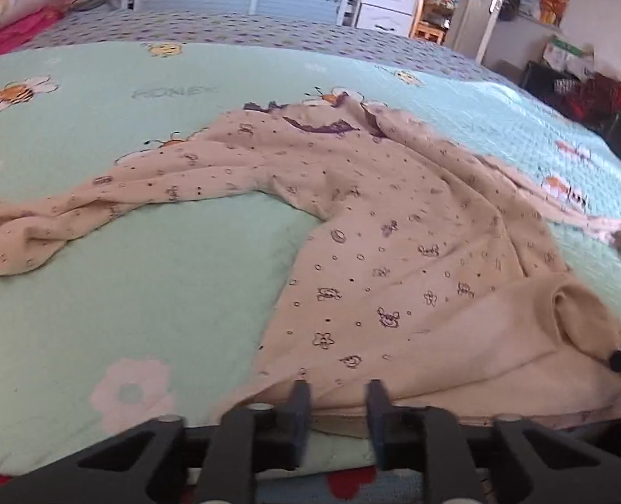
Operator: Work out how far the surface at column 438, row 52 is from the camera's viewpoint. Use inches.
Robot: Close to 52.3 in.
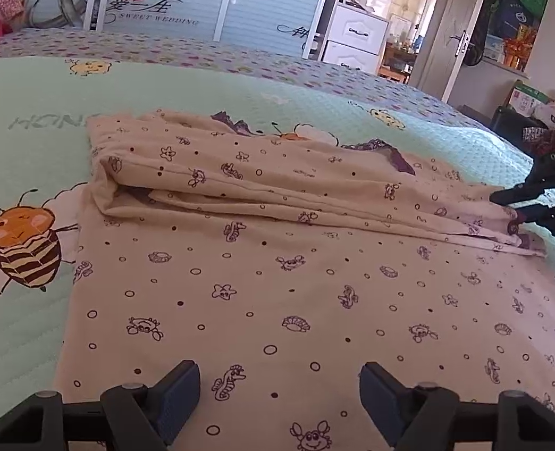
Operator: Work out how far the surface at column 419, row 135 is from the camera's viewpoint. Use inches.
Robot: Close to 28.5 in.
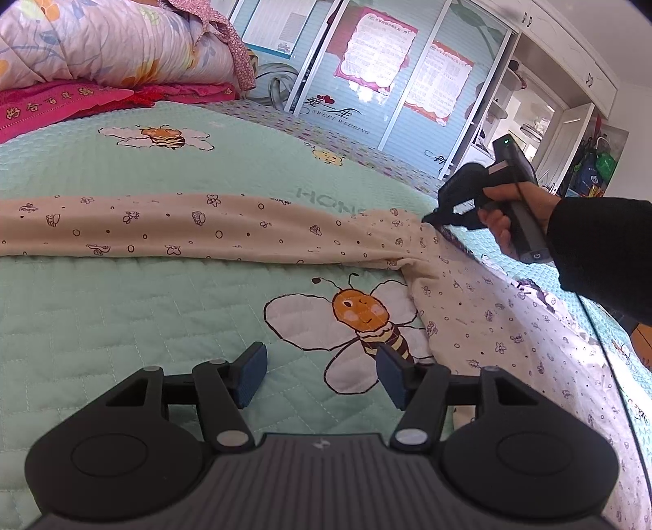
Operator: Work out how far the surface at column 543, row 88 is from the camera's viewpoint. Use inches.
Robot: Close to 79.9 in.
